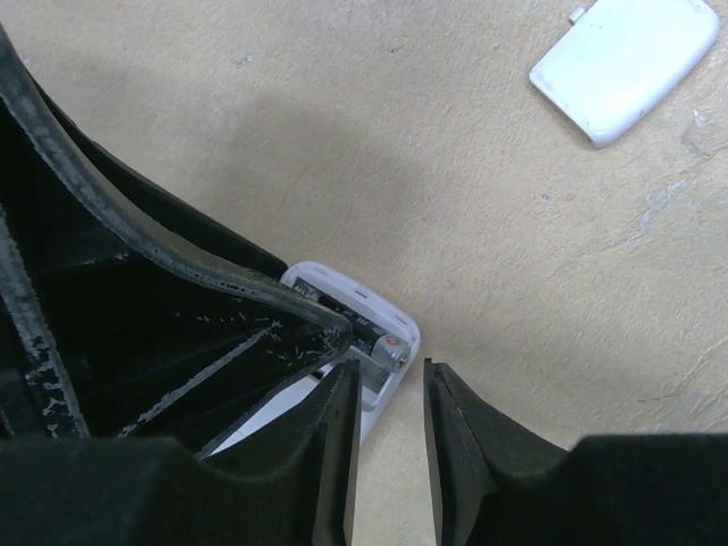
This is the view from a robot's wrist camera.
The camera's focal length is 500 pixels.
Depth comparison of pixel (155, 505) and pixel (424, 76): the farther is pixel (424, 76).
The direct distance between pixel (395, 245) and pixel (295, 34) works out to 8.2 centimeters.
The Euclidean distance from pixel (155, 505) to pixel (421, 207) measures 14.9 centimeters.
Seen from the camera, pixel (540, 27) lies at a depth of 15.7 centimeters.
